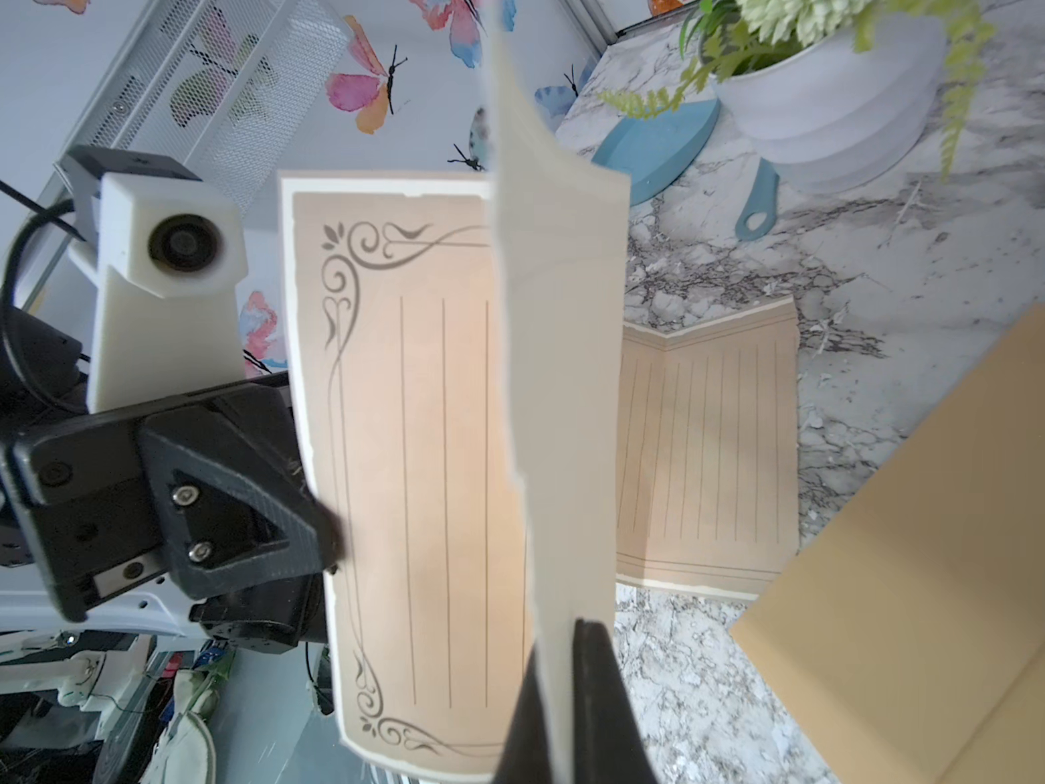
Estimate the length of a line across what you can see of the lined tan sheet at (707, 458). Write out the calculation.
Real span ≈ 17.8 cm
Opposite edges: (707, 325), (707, 592)
Span in pixels = 592 - 325 = 267 px
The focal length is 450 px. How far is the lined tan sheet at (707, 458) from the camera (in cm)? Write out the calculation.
Distance from the camera = focal length × real span / span in pixels = 450 × 17.8 / 267 = 30.0 cm
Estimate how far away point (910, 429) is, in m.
0.235
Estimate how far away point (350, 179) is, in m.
0.117
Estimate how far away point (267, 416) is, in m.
0.157
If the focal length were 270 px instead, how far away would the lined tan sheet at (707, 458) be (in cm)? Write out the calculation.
Distance from the camera = focal length × real span / span in pixels = 270 × 17.8 / 267 = 18.0 cm
